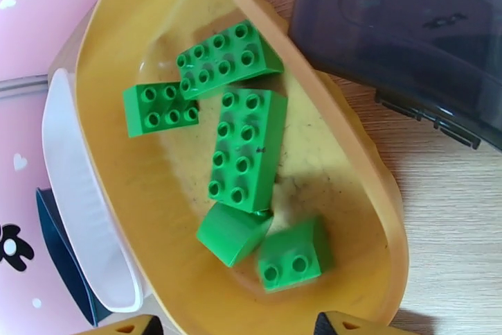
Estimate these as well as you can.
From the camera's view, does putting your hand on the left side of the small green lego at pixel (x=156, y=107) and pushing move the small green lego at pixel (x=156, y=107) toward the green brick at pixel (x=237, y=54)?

yes

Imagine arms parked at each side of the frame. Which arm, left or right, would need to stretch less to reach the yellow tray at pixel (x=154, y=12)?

left

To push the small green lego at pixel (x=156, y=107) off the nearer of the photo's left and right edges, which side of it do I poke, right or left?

right

